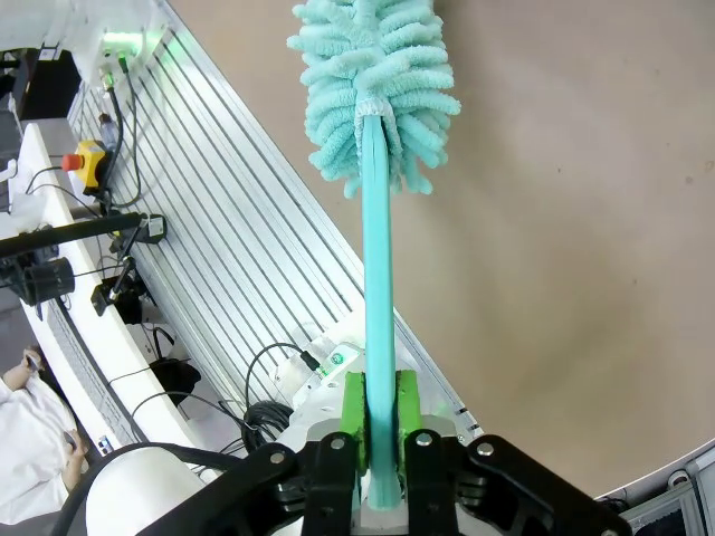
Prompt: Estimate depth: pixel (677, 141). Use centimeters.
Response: 21.6

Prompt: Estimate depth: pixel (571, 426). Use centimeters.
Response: 30.6

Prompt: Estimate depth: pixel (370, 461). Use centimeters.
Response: 13.0

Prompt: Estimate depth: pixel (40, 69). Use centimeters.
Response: 130.8

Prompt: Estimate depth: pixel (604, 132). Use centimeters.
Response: 24.2

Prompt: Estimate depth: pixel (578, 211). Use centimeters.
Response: 26.7

